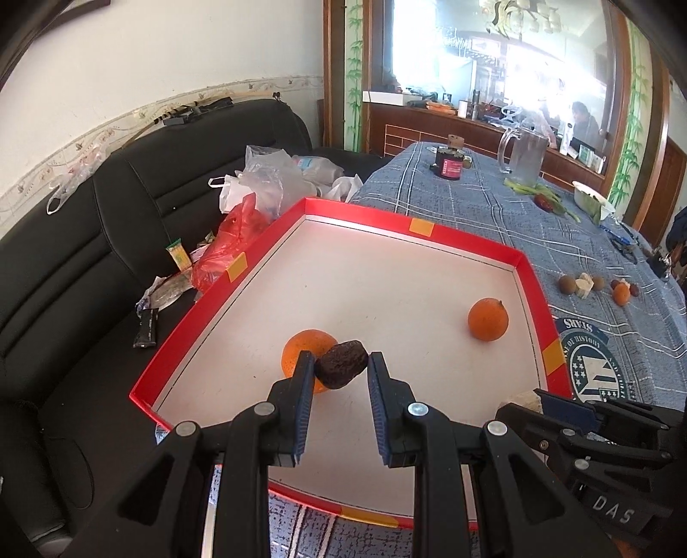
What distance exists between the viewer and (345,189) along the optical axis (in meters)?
0.933

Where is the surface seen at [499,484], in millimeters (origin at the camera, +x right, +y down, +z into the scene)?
(40, 49, 44)

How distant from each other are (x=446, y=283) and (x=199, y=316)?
207 millimetres

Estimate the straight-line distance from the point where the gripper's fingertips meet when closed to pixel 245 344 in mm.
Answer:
75

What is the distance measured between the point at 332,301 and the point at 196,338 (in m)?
0.106

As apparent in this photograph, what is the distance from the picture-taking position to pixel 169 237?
2.418 feet

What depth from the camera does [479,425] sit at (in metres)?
0.135

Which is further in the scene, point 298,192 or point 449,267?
point 298,192

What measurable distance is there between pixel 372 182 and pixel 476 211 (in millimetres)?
174

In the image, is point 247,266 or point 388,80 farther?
point 388,80

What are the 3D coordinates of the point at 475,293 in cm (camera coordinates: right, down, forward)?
(12.5, 0.3, 22.5)

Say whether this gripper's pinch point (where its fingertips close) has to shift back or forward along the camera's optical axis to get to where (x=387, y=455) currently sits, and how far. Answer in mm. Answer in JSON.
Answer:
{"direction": "back", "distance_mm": 65}

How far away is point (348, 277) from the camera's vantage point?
0.750ft

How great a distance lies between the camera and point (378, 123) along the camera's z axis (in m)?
1.133

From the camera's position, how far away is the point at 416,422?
7.2 centimetres

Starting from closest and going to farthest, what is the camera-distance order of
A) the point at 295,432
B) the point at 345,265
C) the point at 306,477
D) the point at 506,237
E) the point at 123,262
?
the point at 295,432 → the point at 306,477 → the point at 345,265 → the point at 506,237 → the point at 123,262

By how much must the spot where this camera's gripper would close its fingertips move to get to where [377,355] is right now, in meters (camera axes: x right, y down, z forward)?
(0.016, -0.006, -0.018)

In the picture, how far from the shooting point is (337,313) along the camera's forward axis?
0.647 ft

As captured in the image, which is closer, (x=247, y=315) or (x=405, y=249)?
(x=247, y=315)

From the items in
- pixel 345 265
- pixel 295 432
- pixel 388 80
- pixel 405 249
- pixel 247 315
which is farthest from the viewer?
pixel 388 80

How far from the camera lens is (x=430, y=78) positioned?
39.04 inches

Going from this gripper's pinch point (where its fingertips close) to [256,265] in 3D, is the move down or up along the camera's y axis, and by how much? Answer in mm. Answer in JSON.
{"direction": "up", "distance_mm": 57}

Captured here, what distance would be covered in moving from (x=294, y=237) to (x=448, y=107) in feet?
3.596

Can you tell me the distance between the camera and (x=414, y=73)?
102.4 cm

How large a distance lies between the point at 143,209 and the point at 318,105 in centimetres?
130.1

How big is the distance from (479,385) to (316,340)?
0.117 metres

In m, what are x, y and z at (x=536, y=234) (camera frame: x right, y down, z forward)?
(0.310, -0.089, 0.328)
